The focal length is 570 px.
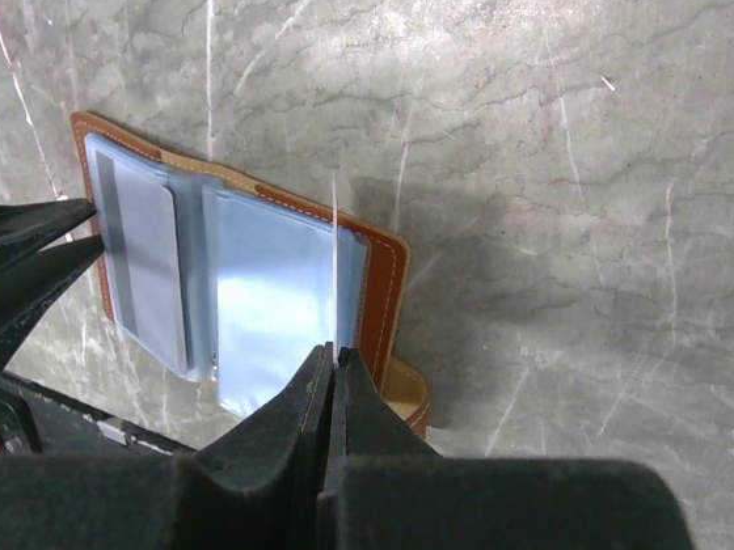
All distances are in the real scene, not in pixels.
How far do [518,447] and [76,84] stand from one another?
215mm

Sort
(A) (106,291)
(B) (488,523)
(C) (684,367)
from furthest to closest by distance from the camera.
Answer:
(A) (106,291) → (C) (684,367) → (B) (488,523)

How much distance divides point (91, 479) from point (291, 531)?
0.091 ft

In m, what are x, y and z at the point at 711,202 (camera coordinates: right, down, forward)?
(0.071, -0.015, 0.119)

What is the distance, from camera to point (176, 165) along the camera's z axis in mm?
202

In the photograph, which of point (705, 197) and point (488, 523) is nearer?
point (488, 523)

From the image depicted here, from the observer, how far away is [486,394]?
6.72 inches

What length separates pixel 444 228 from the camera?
157 millimetres

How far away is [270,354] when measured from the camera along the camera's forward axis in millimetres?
208

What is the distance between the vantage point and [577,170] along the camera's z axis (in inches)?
5.18

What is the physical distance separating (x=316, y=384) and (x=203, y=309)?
4.88 inches

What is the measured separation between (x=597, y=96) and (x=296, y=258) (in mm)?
99

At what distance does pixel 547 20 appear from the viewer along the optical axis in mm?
123

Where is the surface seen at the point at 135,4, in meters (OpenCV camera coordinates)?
(-0.079, -0.092, 0.192)

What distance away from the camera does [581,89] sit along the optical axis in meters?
0.125

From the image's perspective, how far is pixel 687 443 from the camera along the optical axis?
14.1 cm

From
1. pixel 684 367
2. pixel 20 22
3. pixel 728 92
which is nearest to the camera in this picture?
pixel 728 92

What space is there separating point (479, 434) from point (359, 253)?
6.8 cm

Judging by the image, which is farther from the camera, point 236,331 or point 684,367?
point 236,331

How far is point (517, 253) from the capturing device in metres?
0.148

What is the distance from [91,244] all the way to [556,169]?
0.636 feet

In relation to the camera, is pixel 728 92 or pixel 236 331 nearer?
pixel 728 92

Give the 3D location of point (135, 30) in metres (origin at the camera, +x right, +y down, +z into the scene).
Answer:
(-0.081, -0.085, 0.197)
